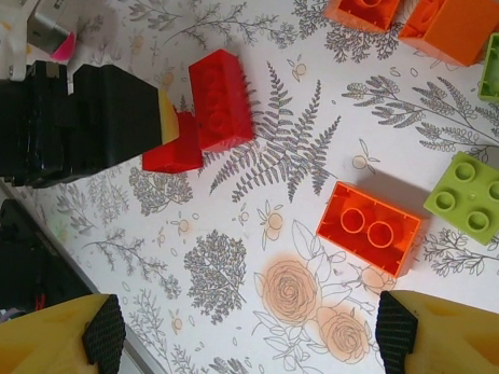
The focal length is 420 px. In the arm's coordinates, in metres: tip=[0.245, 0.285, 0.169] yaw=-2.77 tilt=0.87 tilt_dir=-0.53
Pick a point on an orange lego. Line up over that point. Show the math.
Orange lego: pixel (372, 227)
Where the gripper would land: (427, 268)
Gap right in the image ≈ -0.020 m
Gap up in the image ≈ 0.021 m
Image right, in the arm's axes = (cos(yaw), sin(yaw)) = (cos(-2.77), sin(-2.77)) = (-0.932, -0.363)
Image up, in the arm's axes = (-sin(yaw), cos(yaw)) = (0.363, -0.932)
Move = gap right × image right + gap up × image up = -0.020 × (-0.932, -0.363) + 0.021 × (0.363, -0.932) = (0.026, -0.012) m
Target = tip + move = (0.245, 0.285) + (0.026, -0.012) = (0.271, 0.273) m
Length of the move = √(0.026² + (-0.012)²) = 0.029 m
Lined up to begin with (within 0.02 m)? 0.029 ≥ 0.02, so no
